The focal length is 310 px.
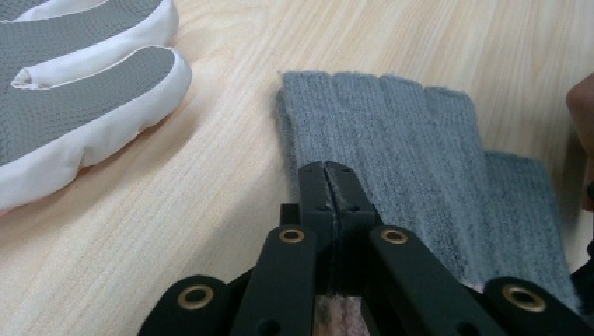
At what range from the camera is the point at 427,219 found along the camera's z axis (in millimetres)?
112

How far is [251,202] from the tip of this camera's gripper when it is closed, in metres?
0.032

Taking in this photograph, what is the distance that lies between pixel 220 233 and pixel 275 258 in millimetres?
62

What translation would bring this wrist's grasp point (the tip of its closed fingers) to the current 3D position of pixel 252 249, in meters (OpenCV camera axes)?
(-0.027, 0.025, 0.005)

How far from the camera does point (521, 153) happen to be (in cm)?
17.0

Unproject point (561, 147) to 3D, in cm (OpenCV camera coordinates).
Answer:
(15.7, -1.2, 17.9)

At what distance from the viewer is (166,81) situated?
0.111 m

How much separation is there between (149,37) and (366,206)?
0.357 feet

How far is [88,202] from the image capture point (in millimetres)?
113

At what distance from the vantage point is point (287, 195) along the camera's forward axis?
13.1 cm

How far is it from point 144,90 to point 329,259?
0.086 meters

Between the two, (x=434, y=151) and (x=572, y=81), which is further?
(x=572, y=81)

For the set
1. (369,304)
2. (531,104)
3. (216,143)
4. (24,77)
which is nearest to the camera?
(369,304)

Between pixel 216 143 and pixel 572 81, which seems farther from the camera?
pixel 572 81

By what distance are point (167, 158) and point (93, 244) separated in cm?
4.1

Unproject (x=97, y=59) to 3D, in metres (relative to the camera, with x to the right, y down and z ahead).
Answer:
(-0.073, -0.040, 0.110)

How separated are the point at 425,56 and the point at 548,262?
12.6 cm

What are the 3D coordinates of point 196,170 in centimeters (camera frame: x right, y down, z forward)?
(-4.2, 0.1, 12.7)

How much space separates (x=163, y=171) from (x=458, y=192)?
12.2cm

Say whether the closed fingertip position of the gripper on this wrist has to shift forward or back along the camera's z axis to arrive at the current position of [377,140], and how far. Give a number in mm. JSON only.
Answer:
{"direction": "forward", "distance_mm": 19}

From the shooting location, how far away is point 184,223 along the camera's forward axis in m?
0.117

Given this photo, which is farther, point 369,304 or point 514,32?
point 514,32

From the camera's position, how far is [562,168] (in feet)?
0.567

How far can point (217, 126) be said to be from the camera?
5.39 inches

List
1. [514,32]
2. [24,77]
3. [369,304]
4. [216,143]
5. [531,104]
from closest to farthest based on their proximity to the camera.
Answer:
[369,304] → [24,77] → [216,143] → [531,104] → [514,32]

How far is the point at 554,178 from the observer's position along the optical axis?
0.168m

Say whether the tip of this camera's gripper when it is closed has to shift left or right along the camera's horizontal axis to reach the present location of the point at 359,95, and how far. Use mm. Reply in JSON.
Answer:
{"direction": "right", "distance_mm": 21}
